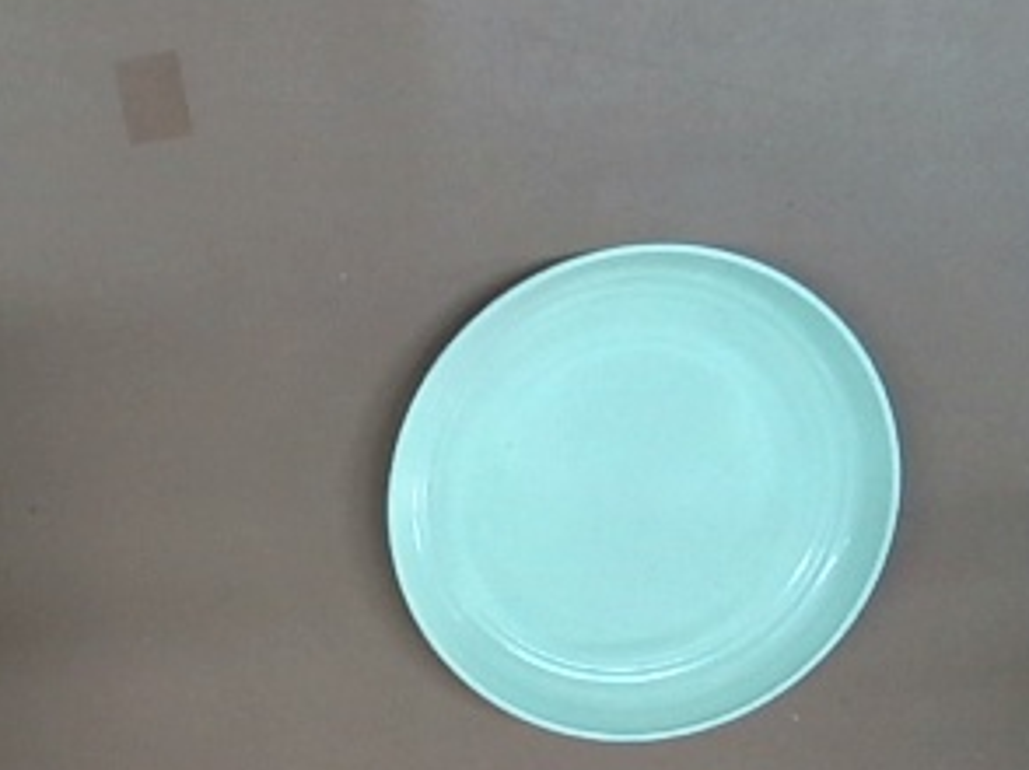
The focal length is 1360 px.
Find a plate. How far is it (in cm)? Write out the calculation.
Position in the image: (649, 463)
Edge pixels: (390, 493), (897, 493)
Apparent size = 897 - 390 = 507 px
Actual size ≈ 20.1 cm
Depth = focal length · actual size / apparent size = 1360 · 20.1 / 507 = 53.9 cm
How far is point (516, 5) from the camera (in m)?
0.49
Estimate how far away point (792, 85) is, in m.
0.50
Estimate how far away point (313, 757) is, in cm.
58.3
